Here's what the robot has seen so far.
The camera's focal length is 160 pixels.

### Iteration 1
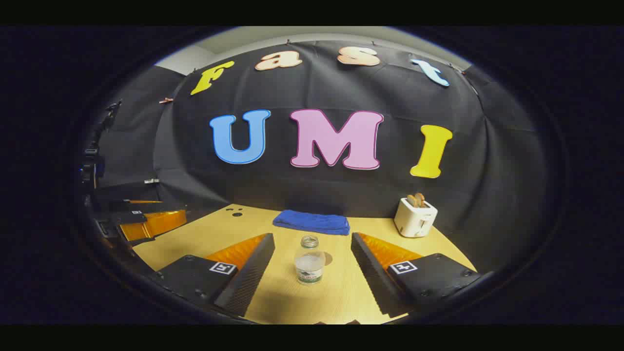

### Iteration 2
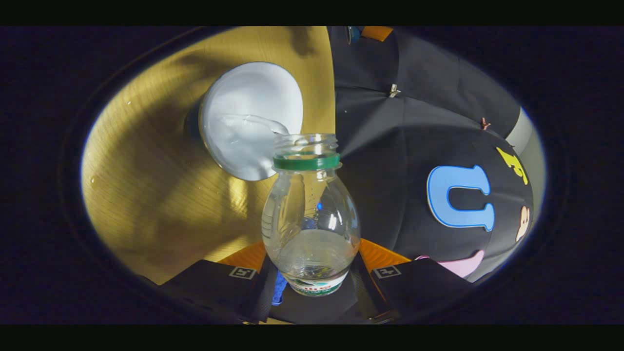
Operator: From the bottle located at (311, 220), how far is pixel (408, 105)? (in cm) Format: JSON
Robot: {"answer_cm": 88.3}
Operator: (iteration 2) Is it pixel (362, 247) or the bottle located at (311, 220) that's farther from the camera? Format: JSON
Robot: {"answer": "pixel (362, 247)"}
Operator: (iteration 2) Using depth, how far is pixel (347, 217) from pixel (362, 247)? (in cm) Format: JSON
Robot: {"answer_cm": 4.4}
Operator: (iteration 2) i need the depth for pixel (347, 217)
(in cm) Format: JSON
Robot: {"answer_cm": 9.4}
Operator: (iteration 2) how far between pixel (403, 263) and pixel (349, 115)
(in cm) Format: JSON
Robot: {"answer_cm": 73.5}
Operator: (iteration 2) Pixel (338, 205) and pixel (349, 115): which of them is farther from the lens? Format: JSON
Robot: {"answer": "pixel (349, 115)"}
